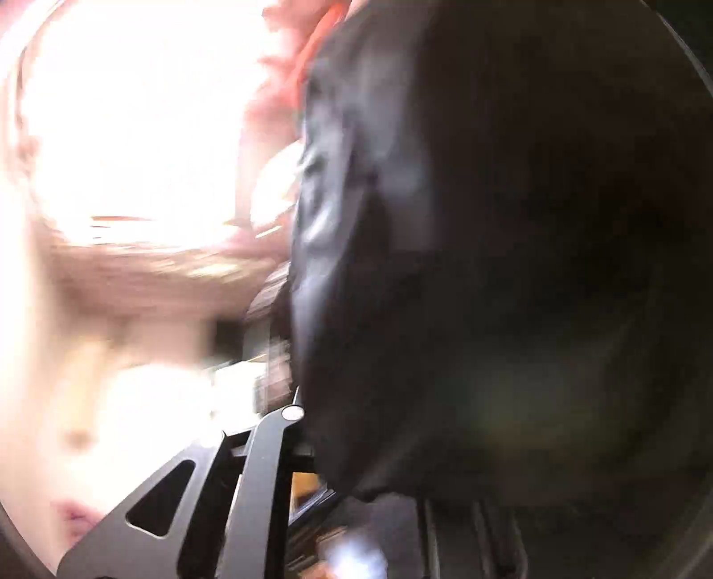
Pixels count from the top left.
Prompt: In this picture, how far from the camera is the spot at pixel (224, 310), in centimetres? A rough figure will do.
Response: ~181 cm

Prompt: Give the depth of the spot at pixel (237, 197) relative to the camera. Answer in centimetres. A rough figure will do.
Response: ~126 cm

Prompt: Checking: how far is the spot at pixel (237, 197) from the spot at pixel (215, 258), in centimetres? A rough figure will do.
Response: ~36 cm

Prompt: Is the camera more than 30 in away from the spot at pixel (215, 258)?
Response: yes

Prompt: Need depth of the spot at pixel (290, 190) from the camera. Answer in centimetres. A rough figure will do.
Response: ~92 cm

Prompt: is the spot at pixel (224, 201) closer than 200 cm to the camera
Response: yes

